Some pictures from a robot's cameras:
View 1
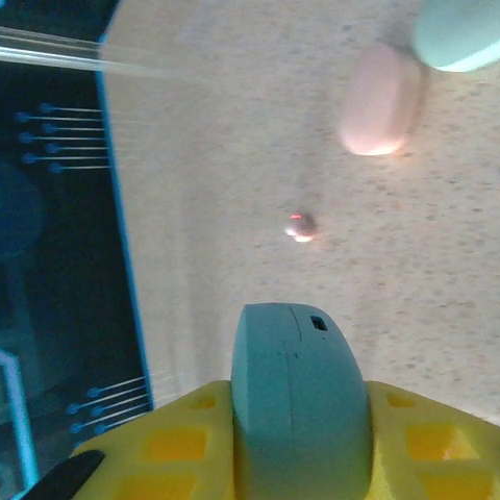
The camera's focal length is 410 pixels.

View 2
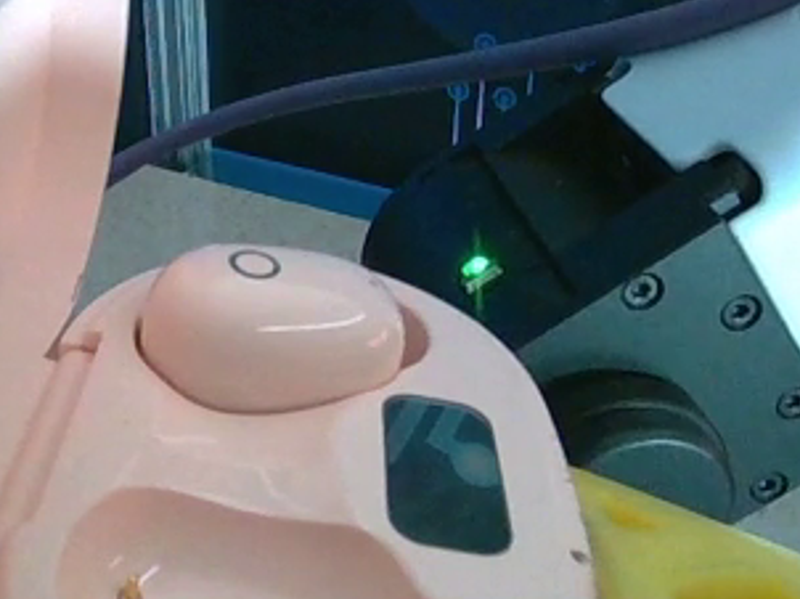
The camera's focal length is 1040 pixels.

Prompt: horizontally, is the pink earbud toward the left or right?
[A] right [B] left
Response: B

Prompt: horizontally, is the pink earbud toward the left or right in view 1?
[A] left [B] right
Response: B

